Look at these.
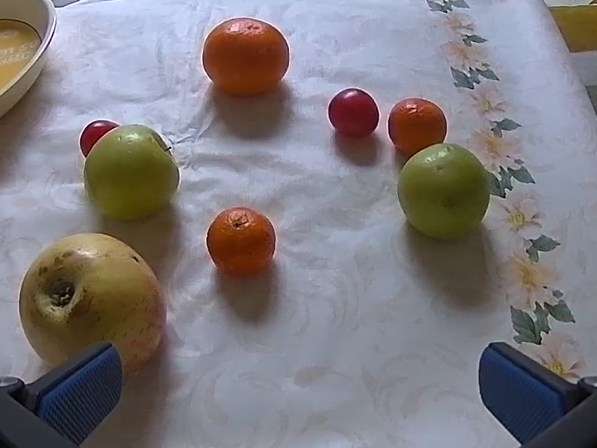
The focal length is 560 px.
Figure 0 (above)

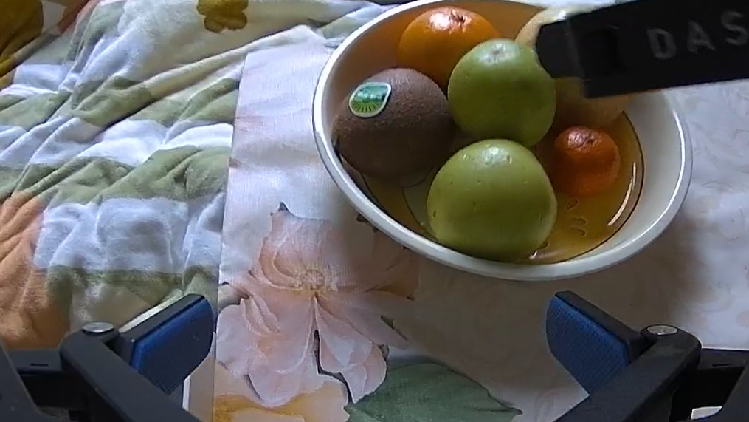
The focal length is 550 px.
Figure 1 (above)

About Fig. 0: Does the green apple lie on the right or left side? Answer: Left
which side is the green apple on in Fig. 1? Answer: Right
